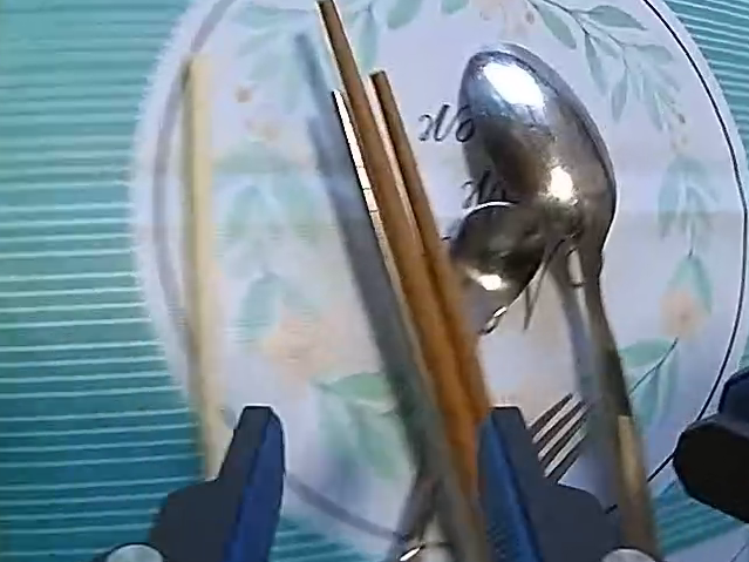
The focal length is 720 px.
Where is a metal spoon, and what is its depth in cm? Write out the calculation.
Position in the image: (501, 244)
Edges: (486, 204), (514, 303)
Size in pixels = sqrt((514 - 486)**2 + (303 - 204)**2) = 103 px
Physical size ~ 2.8 cm
Distance = focal length * physical size / size in pixels = 720 * 2.8 / 103 = 19.6 cm
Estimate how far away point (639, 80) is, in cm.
22.3
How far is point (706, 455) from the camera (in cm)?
12.7
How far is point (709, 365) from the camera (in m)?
0.22
